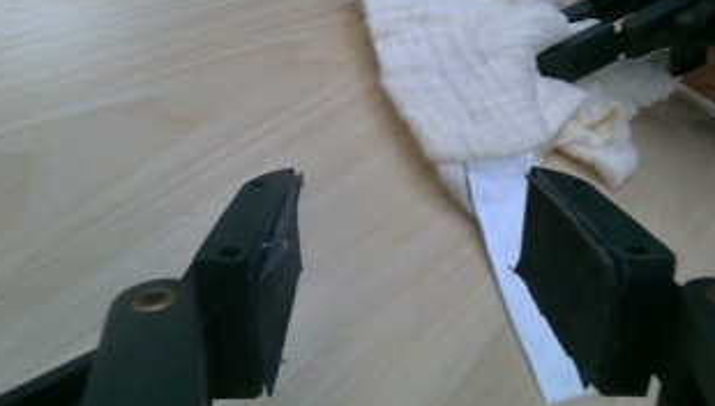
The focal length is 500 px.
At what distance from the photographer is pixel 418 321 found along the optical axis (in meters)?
0.175

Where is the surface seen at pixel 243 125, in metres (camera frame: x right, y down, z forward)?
(-0.045, -0.031, 0.199)

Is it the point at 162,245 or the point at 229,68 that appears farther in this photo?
the point at 229,68

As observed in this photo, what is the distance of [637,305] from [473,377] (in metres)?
0.108

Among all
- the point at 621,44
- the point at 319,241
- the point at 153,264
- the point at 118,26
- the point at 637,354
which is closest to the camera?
the point at 637,354

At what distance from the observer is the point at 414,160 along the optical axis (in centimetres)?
21.8

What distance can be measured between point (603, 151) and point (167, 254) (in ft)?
0.688

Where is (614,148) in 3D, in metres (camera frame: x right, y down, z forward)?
(0.132, -0.028, 0.253)

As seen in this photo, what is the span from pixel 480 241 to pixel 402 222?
1.35 inches

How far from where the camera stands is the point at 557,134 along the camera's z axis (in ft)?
0.801

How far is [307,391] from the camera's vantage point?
15.2 cm

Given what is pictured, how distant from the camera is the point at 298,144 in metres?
0.203

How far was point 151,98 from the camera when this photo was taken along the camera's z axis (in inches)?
7.56

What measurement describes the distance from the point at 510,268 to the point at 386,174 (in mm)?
63

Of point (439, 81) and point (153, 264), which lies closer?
point (153, 264)

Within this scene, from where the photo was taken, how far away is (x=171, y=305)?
0.225ft

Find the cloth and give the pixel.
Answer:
(464, 72)

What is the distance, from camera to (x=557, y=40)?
257 millimetres
